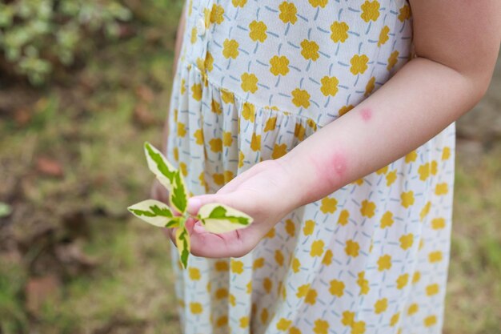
delta depth point (289, 227) vs the plant sprig located at (180, 204)? Tell me briefly.
It's 11.4 in farther away.
checking depth order, point (212, 48) or the green and white leaf located at (222, 218) nearer the camera? Tell me briefly.
It's the green and white leaf located at (222, 218).
Please report the distance between the lens and point (387, 188). Tell me briefly.
37.7 in.
What's the camera depth reading for point (431, 115)? Tell me briefly.
I'd estimate 32.7 in.
Can you measure the plant sprig located at (180, 204) to the green and white leaf located at (222, 218)? Tell me briefly.
approx 1.7 in
